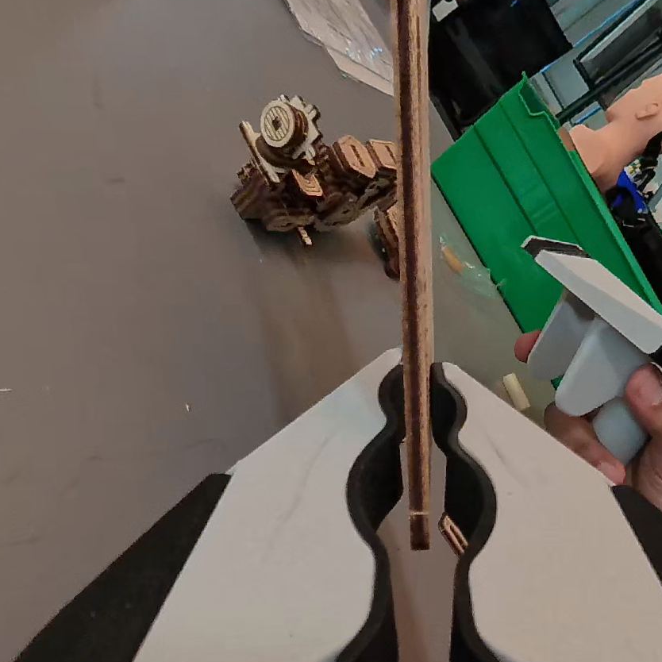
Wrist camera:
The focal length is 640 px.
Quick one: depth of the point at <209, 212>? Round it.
0.24 m.
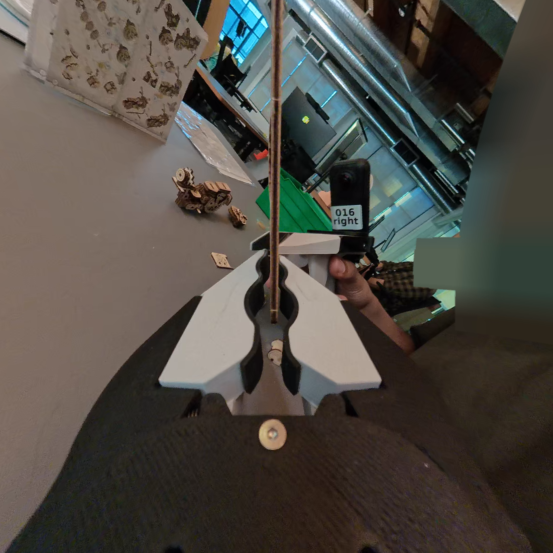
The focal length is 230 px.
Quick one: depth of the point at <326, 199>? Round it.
1.80 m.
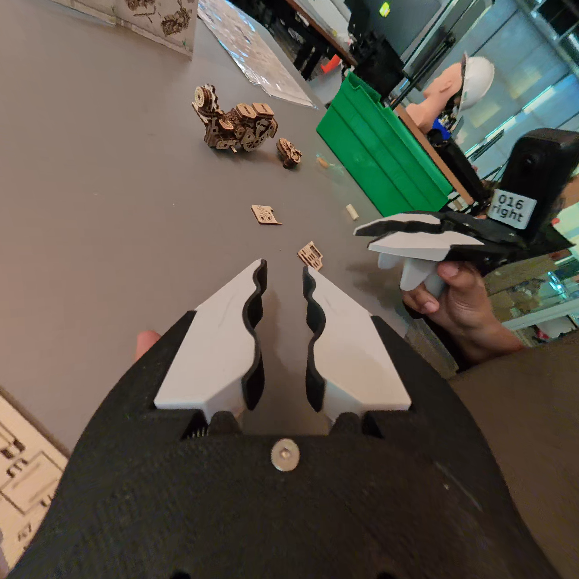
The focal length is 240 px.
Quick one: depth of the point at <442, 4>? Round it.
4.45 m.
